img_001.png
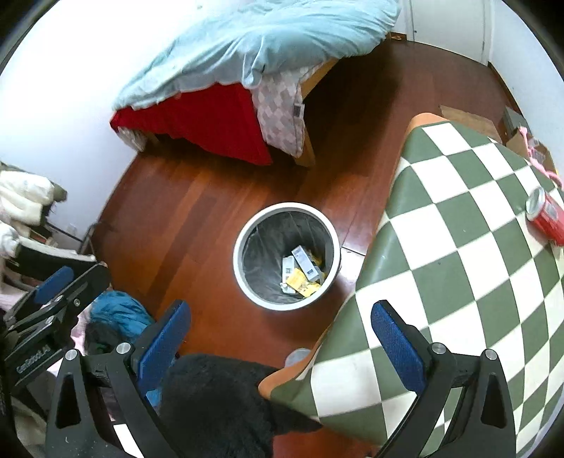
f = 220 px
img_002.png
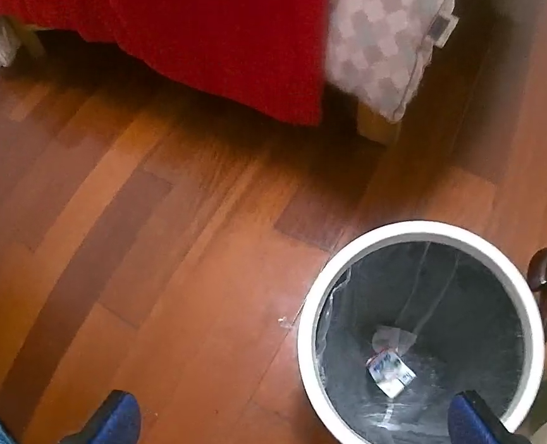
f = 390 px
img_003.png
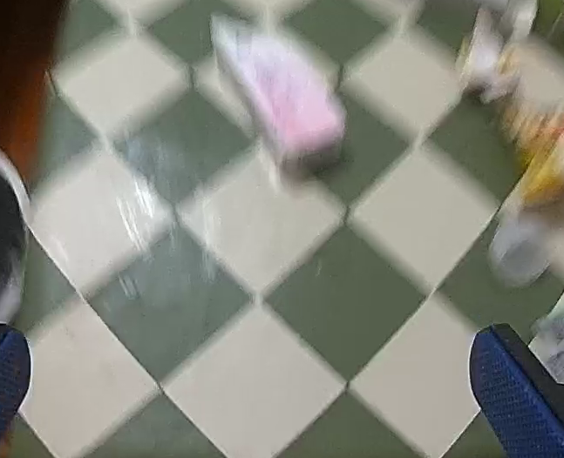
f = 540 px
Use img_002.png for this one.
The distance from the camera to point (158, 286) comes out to 68.9 cm.
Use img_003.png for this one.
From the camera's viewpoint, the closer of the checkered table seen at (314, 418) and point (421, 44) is the checkered table seen at (314, 418).
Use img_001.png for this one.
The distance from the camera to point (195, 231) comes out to 94.2 cm.
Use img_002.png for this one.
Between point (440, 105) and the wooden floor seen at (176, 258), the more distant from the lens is point (440, 105).
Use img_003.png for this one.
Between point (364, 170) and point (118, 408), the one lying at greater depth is point (364, 170).
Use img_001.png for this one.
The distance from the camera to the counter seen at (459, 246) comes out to 22.0 cm.
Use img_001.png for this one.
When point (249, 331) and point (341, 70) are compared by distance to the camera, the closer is point (249, 331).
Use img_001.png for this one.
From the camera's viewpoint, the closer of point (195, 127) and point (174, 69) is point (174, 69).
